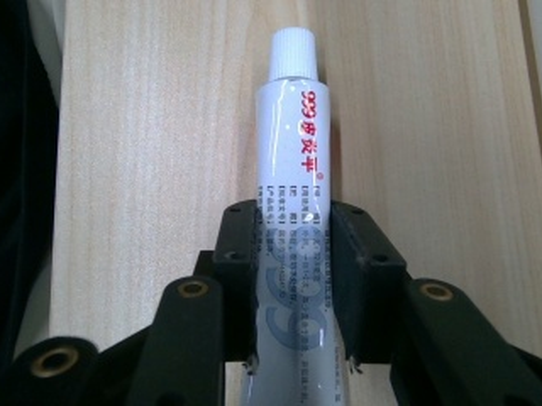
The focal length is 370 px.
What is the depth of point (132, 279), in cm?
11.7
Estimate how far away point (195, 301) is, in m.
0.065
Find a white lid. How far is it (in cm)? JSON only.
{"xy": [293, 39], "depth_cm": 9.3}
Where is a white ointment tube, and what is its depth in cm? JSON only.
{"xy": [293, 376], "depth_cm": 8.4}
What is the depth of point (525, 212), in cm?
11.5
